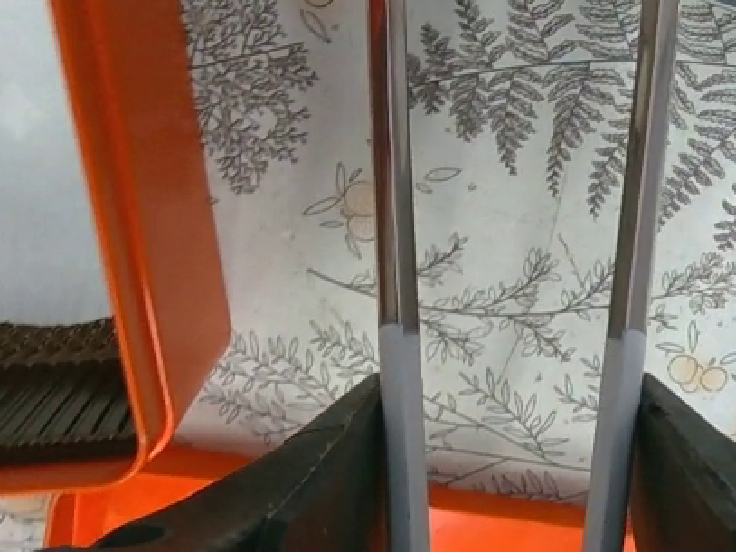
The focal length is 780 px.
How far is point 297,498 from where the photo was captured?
0.089m

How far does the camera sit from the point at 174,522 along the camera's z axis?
8.4 centimetres

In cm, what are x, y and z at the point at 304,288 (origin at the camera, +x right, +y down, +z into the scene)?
(-1.6, 0.4, 22.3)

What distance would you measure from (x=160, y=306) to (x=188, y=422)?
0.071 metres

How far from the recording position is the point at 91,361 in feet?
0.734

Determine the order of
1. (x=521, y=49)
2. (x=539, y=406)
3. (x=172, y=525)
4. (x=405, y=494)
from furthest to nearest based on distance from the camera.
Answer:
(x=539, y=406) > (x=521, y=49) > (x=405, y=494) > (x=172, y=525)

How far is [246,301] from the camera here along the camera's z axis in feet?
0.742

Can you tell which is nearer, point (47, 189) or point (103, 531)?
point (47, 189)

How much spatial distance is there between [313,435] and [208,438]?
0.136m

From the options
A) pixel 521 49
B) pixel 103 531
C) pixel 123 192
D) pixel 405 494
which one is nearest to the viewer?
pixel 405 494

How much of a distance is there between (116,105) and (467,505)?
0.147m

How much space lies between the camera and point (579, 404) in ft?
0.745

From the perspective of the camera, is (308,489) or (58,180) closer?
(308,489)

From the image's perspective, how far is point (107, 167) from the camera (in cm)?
16.1

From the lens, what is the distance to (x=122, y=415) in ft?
0.648

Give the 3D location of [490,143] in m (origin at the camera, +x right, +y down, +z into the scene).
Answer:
(0.033, -0.035, 0.205)

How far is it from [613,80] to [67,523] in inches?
7.99

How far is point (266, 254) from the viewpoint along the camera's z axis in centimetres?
22.1

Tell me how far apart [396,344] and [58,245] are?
0.122 meters

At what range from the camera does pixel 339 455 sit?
103 mm

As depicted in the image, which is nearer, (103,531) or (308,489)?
(308,489)

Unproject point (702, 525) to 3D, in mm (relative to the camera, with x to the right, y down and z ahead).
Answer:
(36, 27, 79)
